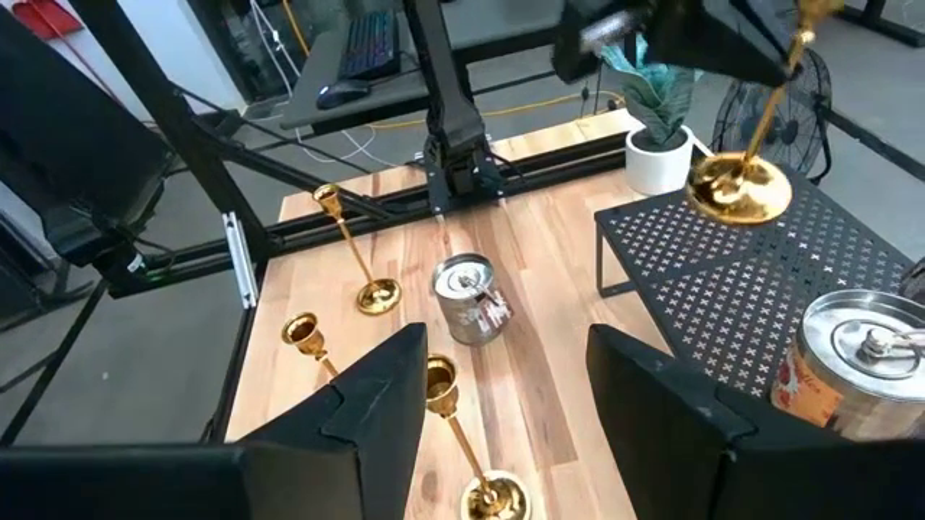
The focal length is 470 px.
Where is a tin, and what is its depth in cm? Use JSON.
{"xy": [470, 296], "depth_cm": 53.7}
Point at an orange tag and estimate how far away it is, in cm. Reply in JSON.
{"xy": [804, 396], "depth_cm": 28.2}
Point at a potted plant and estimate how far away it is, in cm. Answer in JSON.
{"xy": [656, 84], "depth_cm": 63.1}
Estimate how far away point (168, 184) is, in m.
3.228
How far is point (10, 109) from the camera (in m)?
2.232
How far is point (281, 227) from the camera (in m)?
0.834
